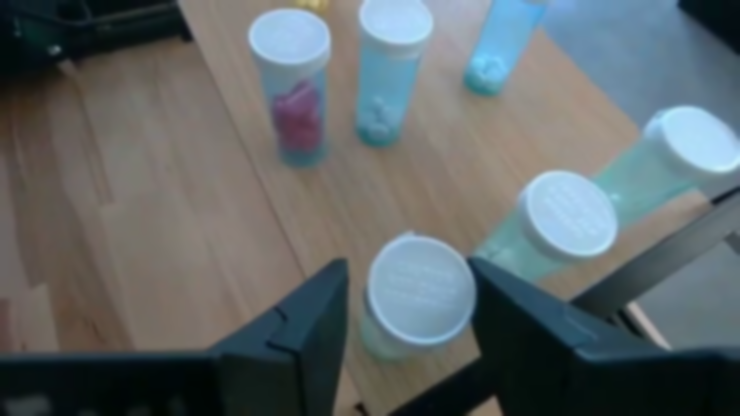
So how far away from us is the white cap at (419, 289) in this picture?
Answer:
It's about 8.7 cm away.
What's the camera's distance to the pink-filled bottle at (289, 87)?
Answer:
Somewhere near 12.6 cm.
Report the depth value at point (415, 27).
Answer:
Point (415, 27) sits about 12.9 cm away.
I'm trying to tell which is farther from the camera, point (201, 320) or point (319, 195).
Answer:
The farther one is point (201, 320).
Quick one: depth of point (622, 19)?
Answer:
I'd say 194.6 cm.
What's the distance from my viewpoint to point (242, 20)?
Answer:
Estimated at 20.7 cm.
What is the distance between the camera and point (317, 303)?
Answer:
7.5 cm from the camera.
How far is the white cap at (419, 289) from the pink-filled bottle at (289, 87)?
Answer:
Around 8.1 cm.
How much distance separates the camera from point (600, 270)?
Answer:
The camera is 16.0 cm from point (600, 270).
